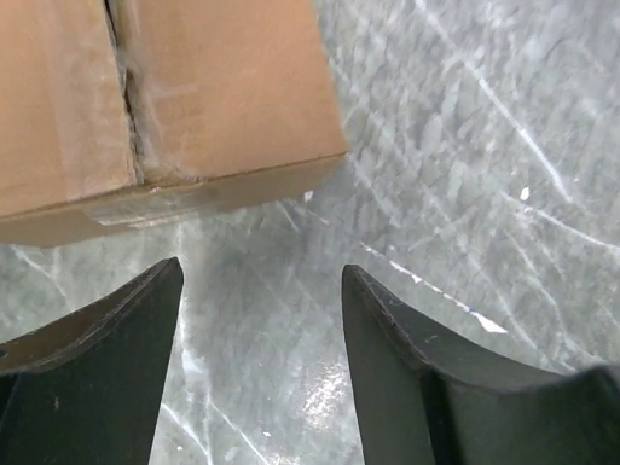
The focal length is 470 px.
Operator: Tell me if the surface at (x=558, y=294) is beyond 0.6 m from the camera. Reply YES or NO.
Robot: NO
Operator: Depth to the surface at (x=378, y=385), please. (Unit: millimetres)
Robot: Around 100 mm
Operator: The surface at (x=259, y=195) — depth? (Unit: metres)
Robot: Around 0.246 m
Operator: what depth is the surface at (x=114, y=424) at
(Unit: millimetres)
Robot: Around 93 mm
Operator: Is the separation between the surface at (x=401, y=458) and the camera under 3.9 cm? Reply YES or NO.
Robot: NO
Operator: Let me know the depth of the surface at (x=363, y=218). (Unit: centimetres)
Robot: Around 29.6 cm
